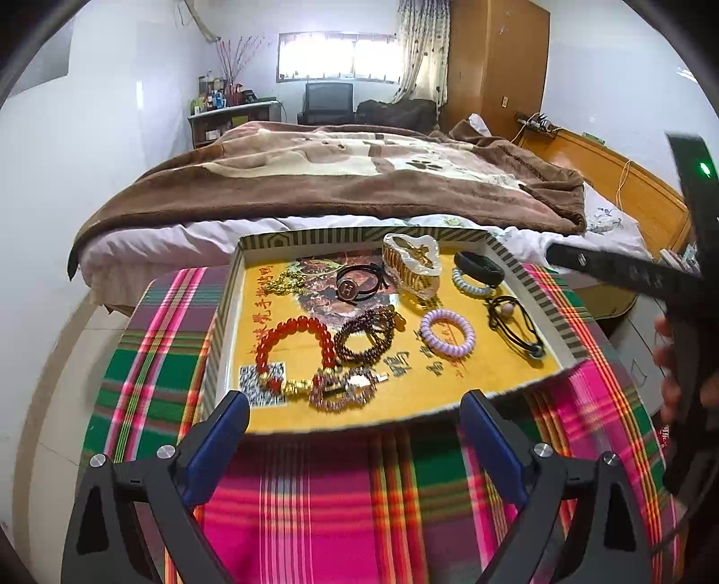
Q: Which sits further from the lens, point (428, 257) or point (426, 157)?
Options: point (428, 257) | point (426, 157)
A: point (426, 157)
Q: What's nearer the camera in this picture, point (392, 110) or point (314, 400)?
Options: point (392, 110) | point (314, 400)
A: point (314, 400)
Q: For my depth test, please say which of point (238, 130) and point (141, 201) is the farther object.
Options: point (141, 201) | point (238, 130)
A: point (238, 130)
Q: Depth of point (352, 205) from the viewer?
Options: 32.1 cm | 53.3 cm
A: 53.3 cm
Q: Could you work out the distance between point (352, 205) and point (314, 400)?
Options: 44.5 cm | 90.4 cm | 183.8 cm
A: 44.5 cm
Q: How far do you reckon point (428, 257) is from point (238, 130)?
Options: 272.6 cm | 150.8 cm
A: 150.8 cm
